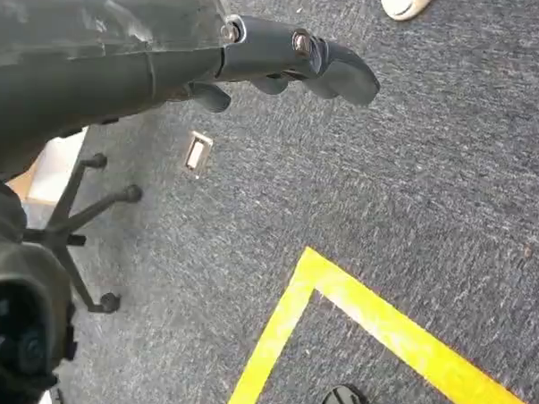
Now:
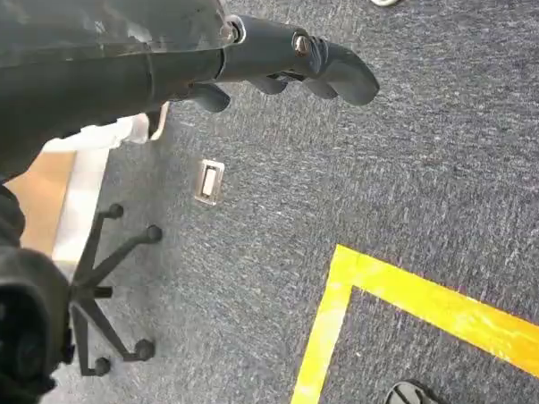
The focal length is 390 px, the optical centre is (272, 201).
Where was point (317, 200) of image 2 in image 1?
[296, 199]
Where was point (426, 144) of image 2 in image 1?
[408, 171]
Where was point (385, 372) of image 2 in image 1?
[328, 372]
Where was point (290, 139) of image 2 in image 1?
[281, 132]
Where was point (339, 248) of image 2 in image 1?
[308, 250]
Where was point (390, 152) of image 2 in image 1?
[372, 169]
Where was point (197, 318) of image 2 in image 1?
[165, 284]
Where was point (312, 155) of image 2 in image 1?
[299, 153]
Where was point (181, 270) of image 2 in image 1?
[156, 234]
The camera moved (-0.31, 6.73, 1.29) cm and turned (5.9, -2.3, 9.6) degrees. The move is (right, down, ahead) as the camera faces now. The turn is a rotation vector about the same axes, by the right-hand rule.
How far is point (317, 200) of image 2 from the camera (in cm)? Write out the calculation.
Same point in image 1: (296, 199)
Lens distortion: small
Without the rotation = (296, 199) rotated by (-5.9, 2.3, -9.6) degrees = (315, 234)
Shift in y = 234 - 200 = 34 px
Pixels from centre = 234 - 201 = 33 px
Depth = (focal length * move down - pixels from centre * move ahead) / shift = (390 * 6.73 - 33 * 1.29) / 34 = (2624.7 - 42.57) / 34 = 2582.13 / 34 = 75.9 cm
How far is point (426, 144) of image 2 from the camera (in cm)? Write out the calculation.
Same point in image 1: (408, 171)
Lens distortion: small
Without the rotation = (408, 171) rotated by (-5.9, 2.3, -9.6) degrees = (421, 187)
Shift in y = 187 - 144 = 43 px
Pixels from centre = 187 - 201 = -14 px
Depth = (focal length * move down - pixels from centre * move ahead) / shift = (390 * 6.73 - (-14) * 1.29) / 43 = (2624.7 - (-18.06)) / 43 = 2642.76 / 43 = 61.5 cm
